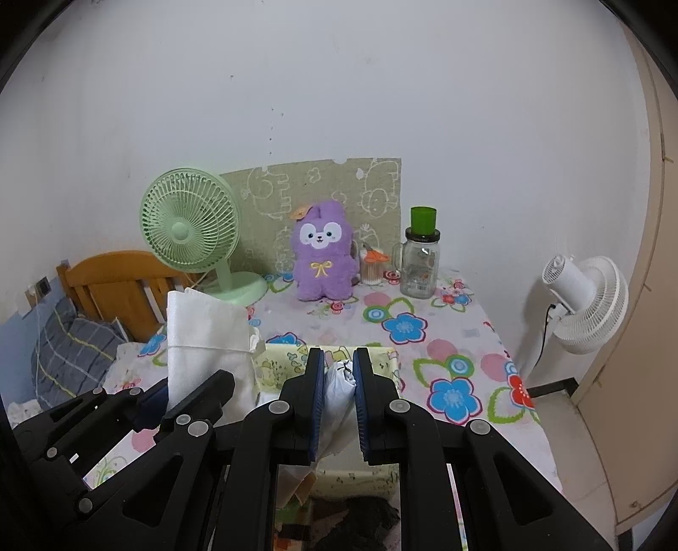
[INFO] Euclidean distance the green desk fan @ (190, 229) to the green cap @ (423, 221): 43.7 centimetres
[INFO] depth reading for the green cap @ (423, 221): 47.3 centimetres
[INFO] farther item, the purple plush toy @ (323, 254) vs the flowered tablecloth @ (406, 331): The purple plush toy
